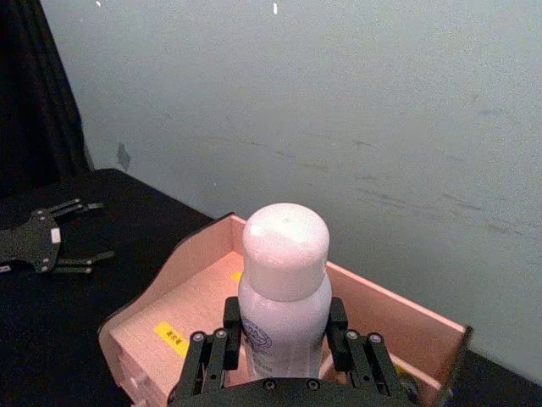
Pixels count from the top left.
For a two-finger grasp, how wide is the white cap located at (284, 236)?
3.1 cm
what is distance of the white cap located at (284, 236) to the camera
12.1 cm
